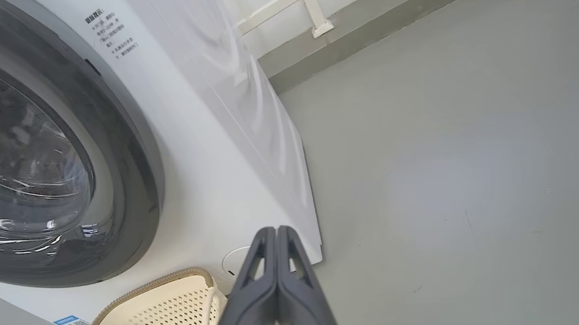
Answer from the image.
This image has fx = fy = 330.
Give the 3D distance separating the point at (303, 143) and the point at (178, 274).
Answer:
~475mm
Distance of the point at (536, 33) from the lens?
Answer:
~752mm
Kindly provide the distance between the point at (336, 293) and the point at (536, 33).
Answer:
~711mm
Is the camera more than 300mm away from the point at (336, 293)?
Answer:
yes
What is the depth value of the point at (303, 143)?
Answer:
~881mm
I'm checking: the point at (384, 87) further than 600mm from the camera?
Answer:
yes
